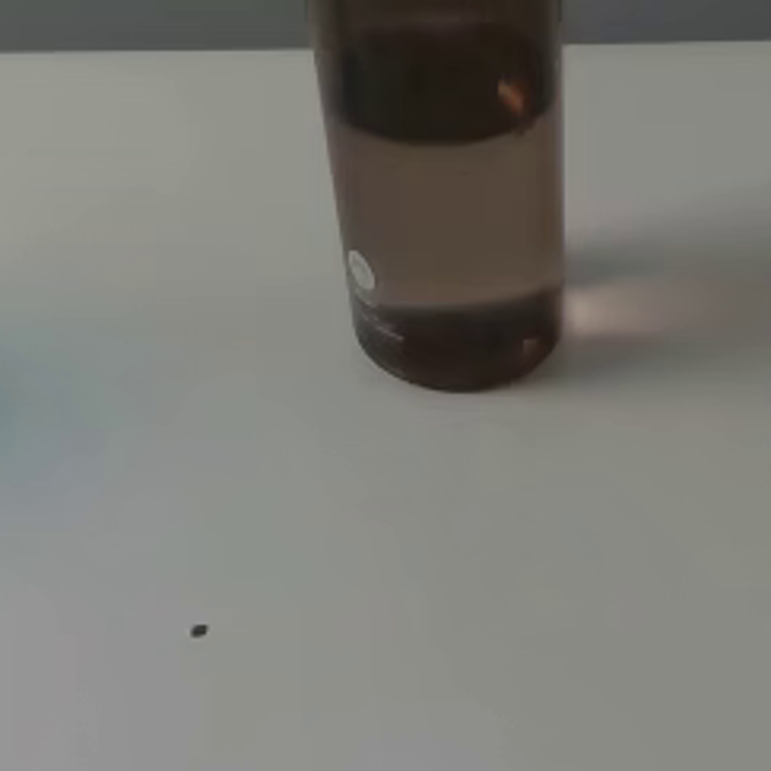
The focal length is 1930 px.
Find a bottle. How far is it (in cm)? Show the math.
Location: (452, 138)
Opposite edges: (321, 105), (559, 102)
Span in pixels = √((559 − 321)² + (105 − 102)²) = 238 px
True span ≈ 6.2 cm
Distance = focal length × true span ÷ span in pixels = 1930 × 6.2 ÷ 238 = 50.3 cm
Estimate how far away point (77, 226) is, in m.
0.612
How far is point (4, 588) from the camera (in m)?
0.508
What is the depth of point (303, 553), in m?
0.516
